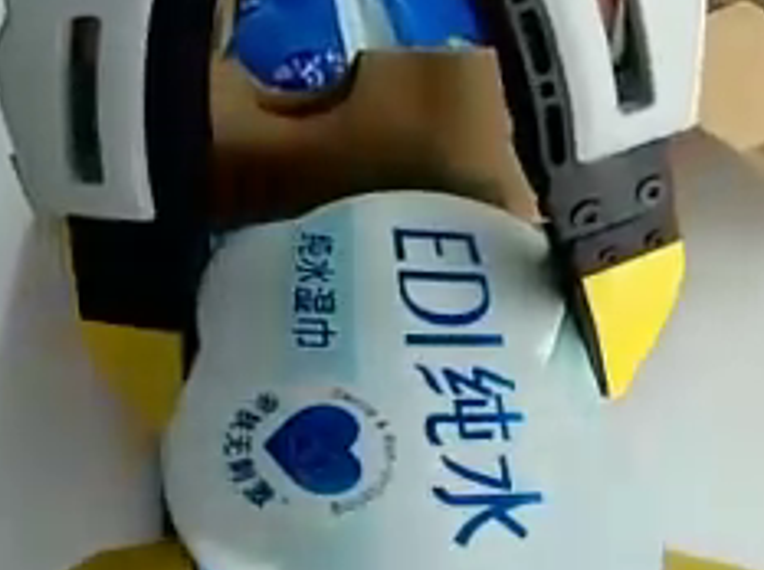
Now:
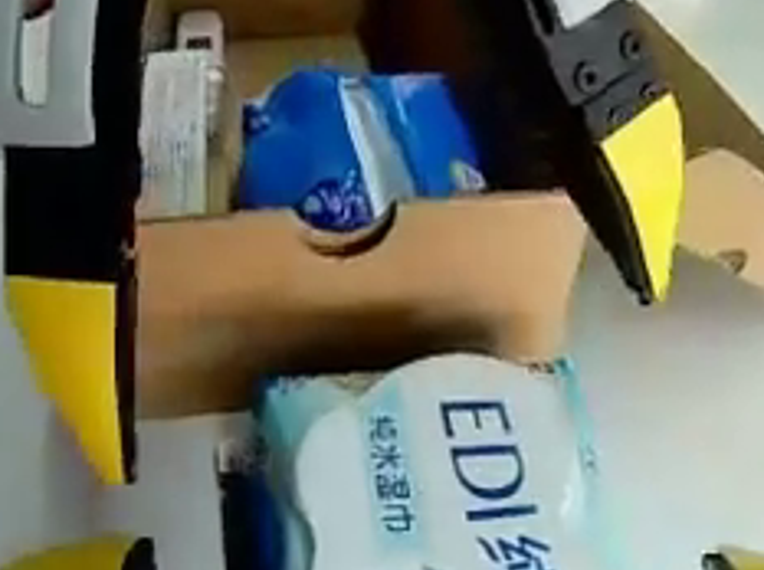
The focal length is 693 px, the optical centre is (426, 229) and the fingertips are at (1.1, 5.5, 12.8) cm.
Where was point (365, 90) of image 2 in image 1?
out of view
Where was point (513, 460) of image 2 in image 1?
[477, 288]
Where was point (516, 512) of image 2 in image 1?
[473, 341]
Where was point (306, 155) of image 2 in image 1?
[289, 32]
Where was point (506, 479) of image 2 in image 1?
[466, 307]
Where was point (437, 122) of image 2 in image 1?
[437, 3]
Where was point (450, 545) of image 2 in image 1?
[378, 369]
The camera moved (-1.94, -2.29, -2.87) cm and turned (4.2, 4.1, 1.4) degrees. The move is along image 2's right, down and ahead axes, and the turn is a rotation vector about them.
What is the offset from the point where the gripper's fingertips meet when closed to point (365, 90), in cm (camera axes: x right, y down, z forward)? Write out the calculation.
In image 1: out of view, so can't triangulate
Depth by eye ≈ 29.4 cm
Right of the camera = (x − centre x) × depth / focal length = (365 − 426) × 29.4 / 693 = -2.6 cm
Down from the camera = (y − centre y) × depth / focal length = (90 − 229) × 29.4 / 693 = -5.9 cm
From the fingertips = (right, down, depth) − fingertips = (-2.6, -5.9, 29.4) − (1.1, 5.5, 12.8) = (-3.7, -11.4, 16.6) cm
Would the fingertips close on that exact spot? no
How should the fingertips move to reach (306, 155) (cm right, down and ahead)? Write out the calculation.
In image 1: (289, 32)
Lens distortion: too large to triangulate
Depth by eye ≈ 25.5 cm
Right of the camera = (x − centre x) × depth / focal length = (306 − 426) × 25.5 / 693 = -4.4 cm
Down from the camera = (y − centre y) × depth / focal length = (155 − 229) × 25.5 / 693 = -2.7 cm
From the fingertips = (right, down, depth) − fingertips = (-4.4, -2.7, 25.5) − (1.1, 5.5, 12.8) = (-5.5, -8.2, 12.7) cm
Would the fingertips close on that exact spot? no
